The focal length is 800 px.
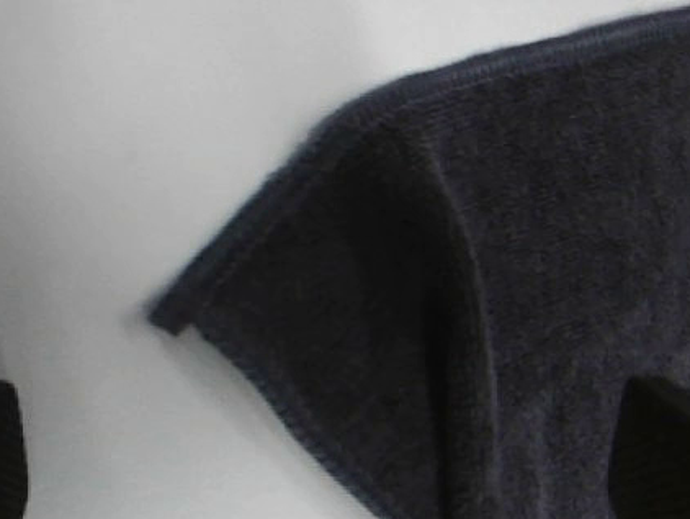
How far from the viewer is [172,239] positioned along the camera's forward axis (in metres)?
0.136

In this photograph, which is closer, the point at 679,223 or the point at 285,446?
the point at 285,446

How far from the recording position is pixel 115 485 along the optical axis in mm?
134

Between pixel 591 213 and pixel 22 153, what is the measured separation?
129 millimetres

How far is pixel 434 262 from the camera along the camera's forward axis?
0.165 m

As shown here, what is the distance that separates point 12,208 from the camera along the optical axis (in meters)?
0.121

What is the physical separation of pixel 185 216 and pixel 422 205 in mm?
49

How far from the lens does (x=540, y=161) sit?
182mm

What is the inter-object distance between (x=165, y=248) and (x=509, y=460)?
0.094 meters

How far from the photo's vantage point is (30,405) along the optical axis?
0.125 m

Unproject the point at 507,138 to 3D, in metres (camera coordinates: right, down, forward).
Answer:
(0.035, -0.026, 0.175)

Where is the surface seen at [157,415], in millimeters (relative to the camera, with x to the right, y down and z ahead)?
(-32, 26, 137)

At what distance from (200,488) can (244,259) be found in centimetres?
4.1

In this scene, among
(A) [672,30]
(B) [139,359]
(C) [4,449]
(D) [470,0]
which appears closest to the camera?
(C) [4,449]

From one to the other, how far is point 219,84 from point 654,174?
0.120 m

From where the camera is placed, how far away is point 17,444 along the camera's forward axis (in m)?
0.117

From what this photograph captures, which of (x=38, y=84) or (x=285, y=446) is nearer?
(x=38, y=84)

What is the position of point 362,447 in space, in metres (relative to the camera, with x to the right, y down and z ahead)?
(0.003, 0.037, 0.160)

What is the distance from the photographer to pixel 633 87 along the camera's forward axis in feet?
0.648

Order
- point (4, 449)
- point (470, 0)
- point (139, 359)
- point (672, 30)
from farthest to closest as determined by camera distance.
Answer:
point (672, 30) > point (470, 0) > point (139, 359) > point (4, 449)

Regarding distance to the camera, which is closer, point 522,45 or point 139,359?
point 139,359

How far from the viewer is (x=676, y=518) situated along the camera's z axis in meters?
0.106

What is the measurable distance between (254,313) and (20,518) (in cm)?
4.9
